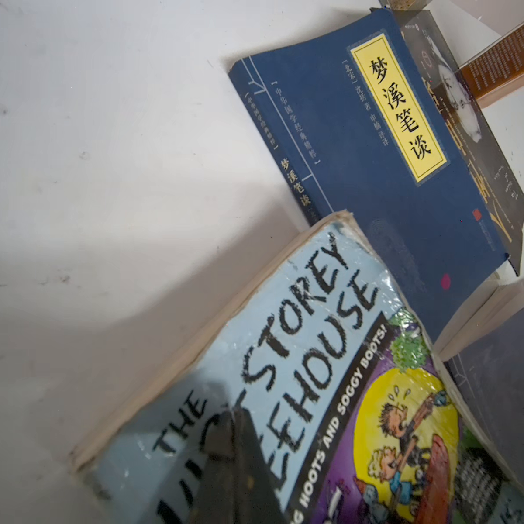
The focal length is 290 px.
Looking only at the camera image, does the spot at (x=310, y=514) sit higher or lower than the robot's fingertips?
The spot at (x=310, y=514) is lower in the camera image.
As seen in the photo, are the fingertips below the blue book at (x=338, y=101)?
Yes.
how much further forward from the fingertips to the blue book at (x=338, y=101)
The blue book at (x=338, y=101) is 13.7cm ahead.
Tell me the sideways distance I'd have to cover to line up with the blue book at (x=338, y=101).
Close to 6.6cm to the right.
